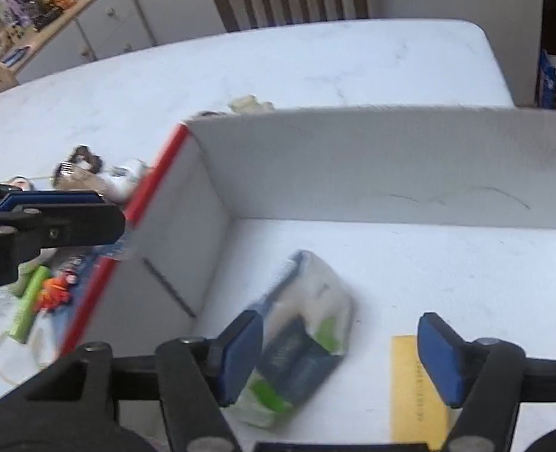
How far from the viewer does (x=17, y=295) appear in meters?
0.41

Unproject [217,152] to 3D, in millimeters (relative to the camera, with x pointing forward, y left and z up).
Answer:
(329, 46, 55)

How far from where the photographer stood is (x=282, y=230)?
36.5 centimetres

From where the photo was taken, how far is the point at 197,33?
1.39 meters

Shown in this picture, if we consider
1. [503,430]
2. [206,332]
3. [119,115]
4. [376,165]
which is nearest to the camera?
[503,430]

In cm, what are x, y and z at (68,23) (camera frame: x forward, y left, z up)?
(104.1, 59.9, 54.6)

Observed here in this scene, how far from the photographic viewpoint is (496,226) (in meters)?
0.30

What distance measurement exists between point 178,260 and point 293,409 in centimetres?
13.0

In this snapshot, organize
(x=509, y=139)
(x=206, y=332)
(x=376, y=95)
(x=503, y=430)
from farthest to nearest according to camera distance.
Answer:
1. (x=376, y=95)
2. (x=206, y=332)
3. (x=509, y=139)
4. (x=503, y=430)

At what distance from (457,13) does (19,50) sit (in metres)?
1.26

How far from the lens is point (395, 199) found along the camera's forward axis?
31.7cm

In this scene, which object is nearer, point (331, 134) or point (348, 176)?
point (331, 134)

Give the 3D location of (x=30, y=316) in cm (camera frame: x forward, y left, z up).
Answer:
(38.3, 24.7, -8.8)

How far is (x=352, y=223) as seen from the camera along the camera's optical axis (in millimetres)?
349

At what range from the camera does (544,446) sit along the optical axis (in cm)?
5.0

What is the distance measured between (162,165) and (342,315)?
0.16 metres

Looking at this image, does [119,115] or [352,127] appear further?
[119,115]

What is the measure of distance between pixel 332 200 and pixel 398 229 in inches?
2.18

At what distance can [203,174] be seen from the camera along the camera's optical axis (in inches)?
13.38

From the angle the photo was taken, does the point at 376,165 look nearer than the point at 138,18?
Yes

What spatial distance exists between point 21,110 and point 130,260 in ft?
2.27

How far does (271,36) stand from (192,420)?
626mm

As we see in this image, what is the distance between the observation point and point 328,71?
0.51 metres
